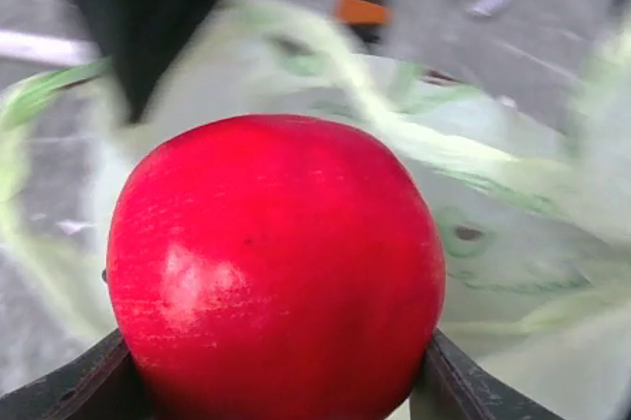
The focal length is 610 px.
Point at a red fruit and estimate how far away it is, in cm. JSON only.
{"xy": [275, 262], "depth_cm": 11.1}
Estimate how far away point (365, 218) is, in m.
0.12
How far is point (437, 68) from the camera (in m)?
0.53
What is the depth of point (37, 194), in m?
0.55
